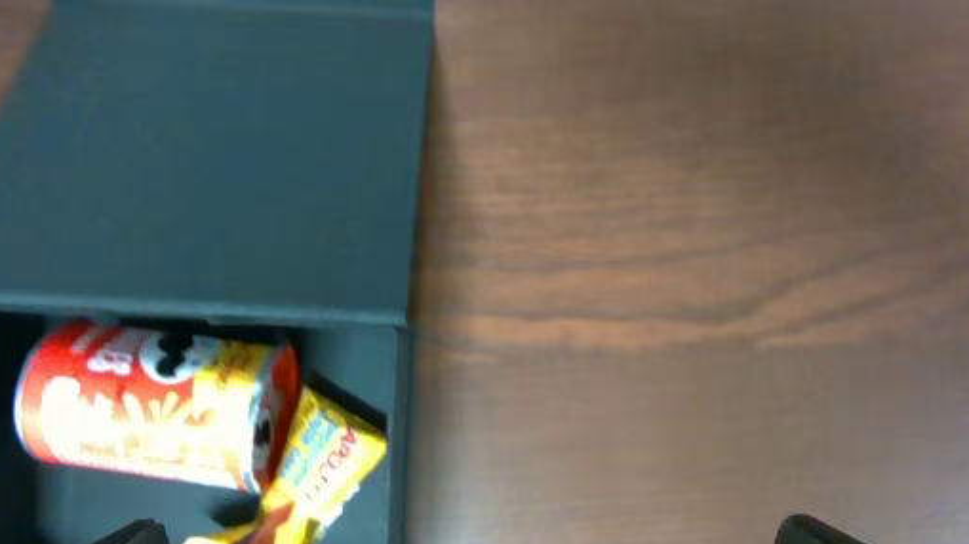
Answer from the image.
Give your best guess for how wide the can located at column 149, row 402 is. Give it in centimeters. 6 cm
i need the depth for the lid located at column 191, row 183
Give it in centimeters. 27 cm
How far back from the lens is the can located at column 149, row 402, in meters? 0.26 m
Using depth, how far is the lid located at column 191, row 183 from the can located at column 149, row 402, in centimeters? 10 cm
